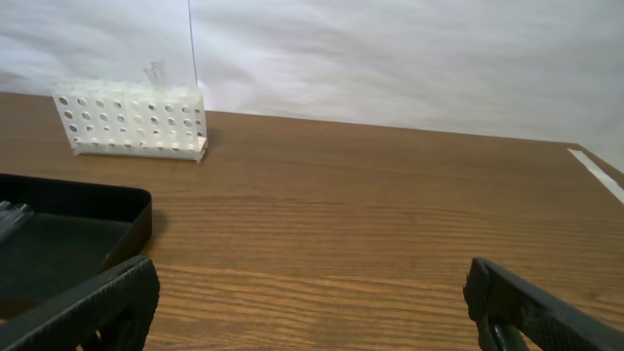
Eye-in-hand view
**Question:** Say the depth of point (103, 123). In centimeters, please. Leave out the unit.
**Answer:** 42.8

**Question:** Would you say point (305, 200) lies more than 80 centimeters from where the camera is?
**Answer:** no

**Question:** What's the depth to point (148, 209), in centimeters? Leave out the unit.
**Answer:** 31.1

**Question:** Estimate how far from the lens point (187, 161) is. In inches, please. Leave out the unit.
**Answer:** 18.3

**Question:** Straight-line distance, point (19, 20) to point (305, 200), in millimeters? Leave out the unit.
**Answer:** 587

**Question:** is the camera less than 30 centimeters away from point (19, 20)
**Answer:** no

